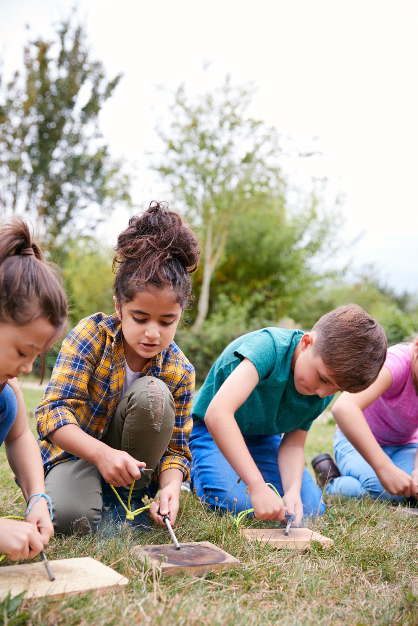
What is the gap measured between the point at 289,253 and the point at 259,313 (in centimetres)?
220

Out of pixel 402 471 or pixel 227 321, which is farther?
pixel 227 321

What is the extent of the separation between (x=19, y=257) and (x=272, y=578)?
1387 mm

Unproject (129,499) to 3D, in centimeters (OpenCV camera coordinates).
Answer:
(-33, 78, 215)

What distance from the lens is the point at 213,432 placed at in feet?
7.95

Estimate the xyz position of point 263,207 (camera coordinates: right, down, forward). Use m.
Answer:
(1.59, -3.09, 15.21)

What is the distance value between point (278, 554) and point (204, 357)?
31.5ft

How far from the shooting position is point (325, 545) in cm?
218

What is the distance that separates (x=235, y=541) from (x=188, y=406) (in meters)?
0.72

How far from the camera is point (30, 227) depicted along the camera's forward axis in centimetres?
180

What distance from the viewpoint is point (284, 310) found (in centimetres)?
1578

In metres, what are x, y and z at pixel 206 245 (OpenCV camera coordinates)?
(-0.06, -1.88, 14.34)

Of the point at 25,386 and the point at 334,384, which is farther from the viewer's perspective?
the point at 25,386

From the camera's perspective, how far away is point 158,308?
7.34 ft

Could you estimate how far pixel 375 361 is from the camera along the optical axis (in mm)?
2516

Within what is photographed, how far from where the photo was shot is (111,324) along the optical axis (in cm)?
242

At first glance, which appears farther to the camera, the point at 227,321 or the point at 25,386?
the point at 227,321

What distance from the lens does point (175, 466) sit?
2.53 m

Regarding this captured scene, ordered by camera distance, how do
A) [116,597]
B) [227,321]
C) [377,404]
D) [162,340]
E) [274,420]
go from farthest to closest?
[227,321] > [377,404] > [274,420] > [162,340] > [116,597]

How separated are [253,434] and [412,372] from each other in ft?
3.53

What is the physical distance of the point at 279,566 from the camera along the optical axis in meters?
1.90

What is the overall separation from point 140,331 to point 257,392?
2.84 feet

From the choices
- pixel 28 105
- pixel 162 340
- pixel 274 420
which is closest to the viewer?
pixel 162 340
